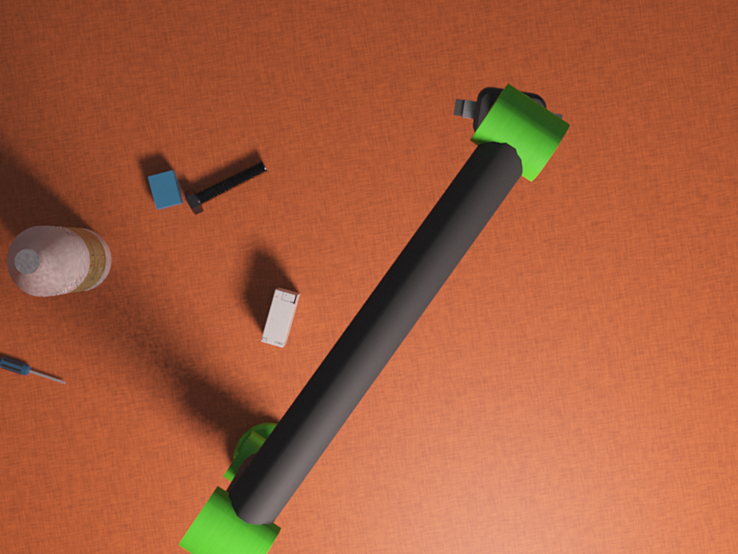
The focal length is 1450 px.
Query: Pixel (353, 497) and the screwdriver at (21, 368): distance?
Options: 0.49 meters | 0.94 meters | 0.26 meters | 0.14 meters
Result: 0.49 meters
Query: For this image, determine the depth of the bolt at (222, 187).
Options: 1.38 meters | 2.00 meters
Result: 2.00 meters
Query: Give me the direct distance from pixel (5, 208) to the block at (166, 190).
Options: 0.15 meters | 0.06 meters | 0.09 meters | 0.23 meters
Result: 0.23 meters
Query: What depth does the camera see the screwdriver at (21, 368) at?
Options: 2.01 meters | 3.19 meters | 5.05 meters | 1.27 meters
Result: 2.01 meters
Query: What's the z-distance of pixel (264, 109) from the camera?
Options: 4.39 meters | 2.02 meters | 9.51 meters
Result: 2.02 meters
